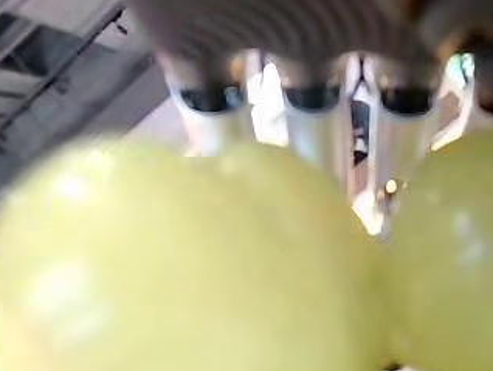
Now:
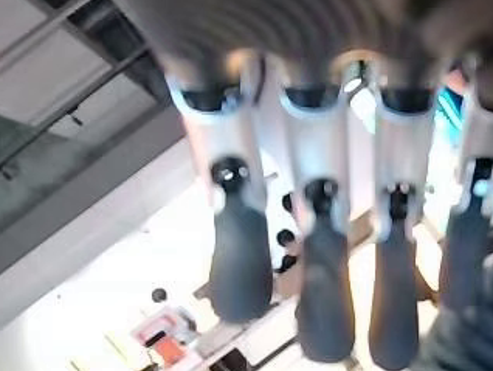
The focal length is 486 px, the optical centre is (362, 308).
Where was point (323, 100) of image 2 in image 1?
on the gripper
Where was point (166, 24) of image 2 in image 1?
on the gripper
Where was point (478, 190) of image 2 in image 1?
moved
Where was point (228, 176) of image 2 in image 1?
moved
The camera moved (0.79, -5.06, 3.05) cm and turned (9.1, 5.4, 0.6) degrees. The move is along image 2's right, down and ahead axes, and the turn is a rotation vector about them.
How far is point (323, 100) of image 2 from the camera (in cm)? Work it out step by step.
Same point in image 1: it moves with the camera, so can't triangulate
Depth ≈ 10.1 cm
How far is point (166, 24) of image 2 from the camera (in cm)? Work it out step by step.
Same point in image 1: it moves with the camera, so can't triangulate
Depth ≈ 6.9 cm
